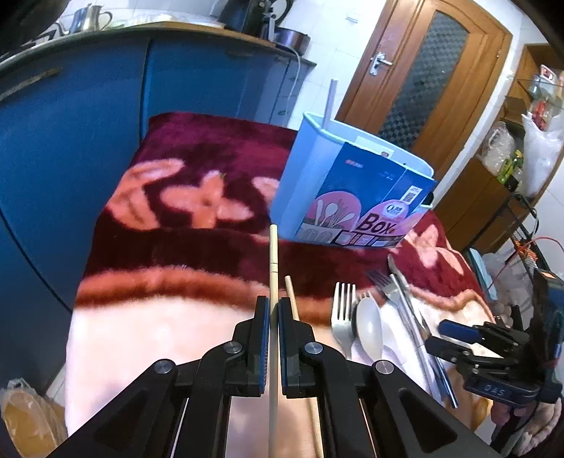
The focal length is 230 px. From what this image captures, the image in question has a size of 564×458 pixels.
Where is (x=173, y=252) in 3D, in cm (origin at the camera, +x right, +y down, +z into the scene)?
(-9.1, 1.9, 17.3)

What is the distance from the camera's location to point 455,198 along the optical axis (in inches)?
43.63

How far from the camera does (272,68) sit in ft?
2.746

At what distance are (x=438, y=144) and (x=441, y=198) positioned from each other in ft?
1.234

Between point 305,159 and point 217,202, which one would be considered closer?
point 305,159

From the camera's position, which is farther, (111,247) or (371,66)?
(371,66)

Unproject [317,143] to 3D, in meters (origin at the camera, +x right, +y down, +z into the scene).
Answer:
(0.028, -0.067, 0.167)

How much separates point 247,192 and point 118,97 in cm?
37.4

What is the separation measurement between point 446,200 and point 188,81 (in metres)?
1.539

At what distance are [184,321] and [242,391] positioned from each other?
9.5 cm

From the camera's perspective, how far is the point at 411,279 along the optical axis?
0.246m

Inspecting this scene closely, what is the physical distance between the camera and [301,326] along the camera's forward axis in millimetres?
91

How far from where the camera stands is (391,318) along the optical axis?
0.193 metres

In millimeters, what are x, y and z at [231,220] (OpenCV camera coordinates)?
(-54, -10, 238)

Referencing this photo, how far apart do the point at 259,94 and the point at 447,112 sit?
1.193 m

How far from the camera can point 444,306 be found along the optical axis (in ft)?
0.759

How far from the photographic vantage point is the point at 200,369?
2.36 inches

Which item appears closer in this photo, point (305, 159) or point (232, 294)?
point (232, 294)

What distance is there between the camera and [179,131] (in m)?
0.323

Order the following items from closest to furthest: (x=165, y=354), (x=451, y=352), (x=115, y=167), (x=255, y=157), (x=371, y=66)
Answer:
(x=165, y=354) → (x=451, y=352) → (x=255, y=157) → (x=115, y=167) → (x=371, y=66)

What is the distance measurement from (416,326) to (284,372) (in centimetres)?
19.3

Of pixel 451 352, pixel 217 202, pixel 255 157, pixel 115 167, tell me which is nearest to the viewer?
pixel 451 352

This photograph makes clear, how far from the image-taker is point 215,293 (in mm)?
160
